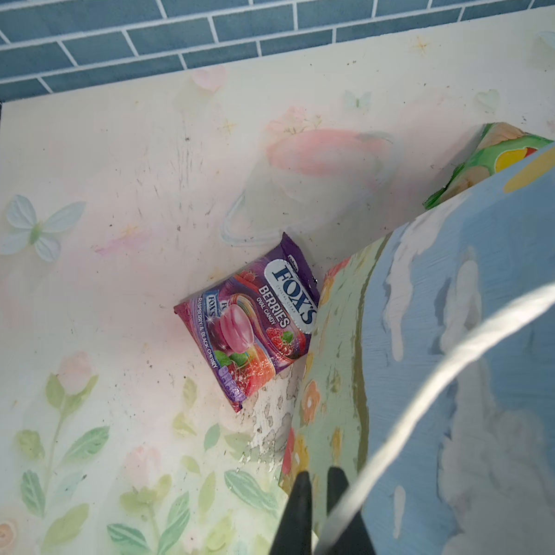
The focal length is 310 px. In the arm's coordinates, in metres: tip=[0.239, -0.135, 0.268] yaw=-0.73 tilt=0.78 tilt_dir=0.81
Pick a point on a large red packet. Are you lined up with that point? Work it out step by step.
Large red packet: at (248, 318)
Going straight down, the gripper lands at: (313, 423)
Gap right in the picture: about -0.072 m
Gap up in the picture: about 0.103 m
Picture right, in the arm's axes = (cos(yaw), sin(yaw)) = (cos(-0.73), sin(-0.73)) = (0.745, -0.667)
Picture up, in the arm's axes = (-sin(yaw), cos(yaw)) = (0.667, 0.745)
Move = gap right * picture right + gap up * picture up = -0.072 * (0.745, -0.667) + 0.103 * (0.667, 0.745) = (0.015, 0.125) m
Goal = tip + move = (0.239, -0.135) + (0.015, 0.125) = (0.254, -0.010) m
Length of the move = sqrt(0.015^2 + 0.125^2) = 0.126 m
Lined up (within 0.02 m)? 0.126 >= 0.02, so no
